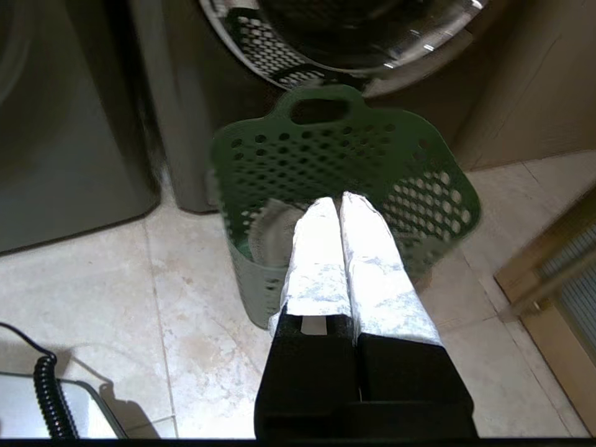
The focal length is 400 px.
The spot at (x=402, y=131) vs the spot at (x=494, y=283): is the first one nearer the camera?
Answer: Yes
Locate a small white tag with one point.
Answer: Small white tag not found
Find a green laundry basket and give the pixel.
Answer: (x=341, y=149)
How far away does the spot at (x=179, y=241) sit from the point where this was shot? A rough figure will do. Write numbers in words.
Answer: Eighty-seven centimetres
